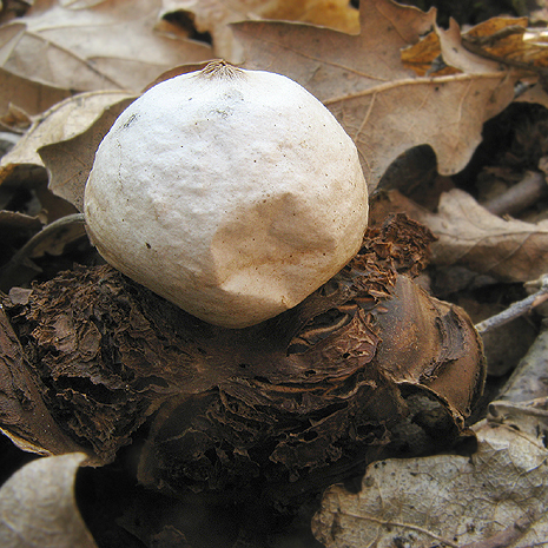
<question>The spherical fungal ball: how wide? Measure in inches.</question>
<answer>1.1 inches</answer>
<question>Please compute the straight-line distance between the spherical fungal ball at pixel x=228, y=193 and the curled dry leaf at pixel x=533, y=244. Measure in inches.</question>
<answer>2.1 inches</answer>
<question>Estimate depth: the spherical fungal ball. Measure in inches.</question>
<answer>3.0 inches</answer>
<question>What distance separates the curled dry leaf at pixel x=533, y=244 from the camera? Measure in inches.</question>
<answer>4.4 inches</answer>
